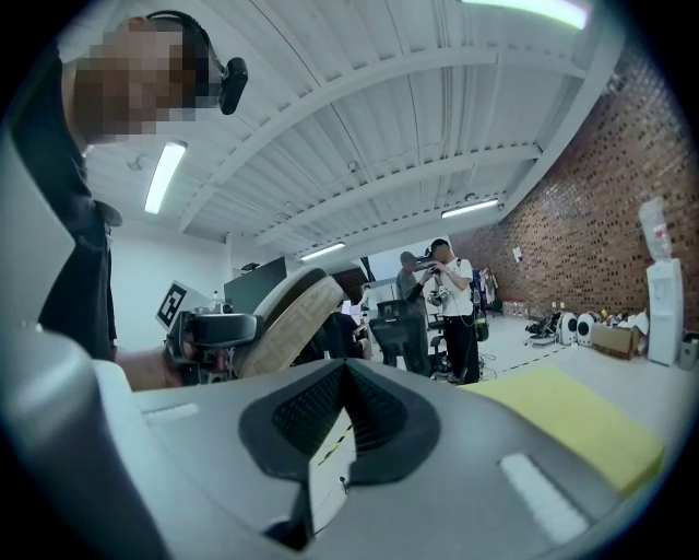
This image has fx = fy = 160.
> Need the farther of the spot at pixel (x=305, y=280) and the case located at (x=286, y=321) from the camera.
The spot at pixel (x=305, y=280).
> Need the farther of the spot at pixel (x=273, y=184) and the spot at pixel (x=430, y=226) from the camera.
The spot at pixel (x=430, y=226).
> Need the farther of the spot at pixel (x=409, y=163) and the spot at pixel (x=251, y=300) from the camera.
The spot at pixel (x=409, y=163).
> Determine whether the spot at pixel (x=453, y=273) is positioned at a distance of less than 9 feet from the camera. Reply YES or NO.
YES.
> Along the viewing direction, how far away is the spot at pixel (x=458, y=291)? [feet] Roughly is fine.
5 feet.
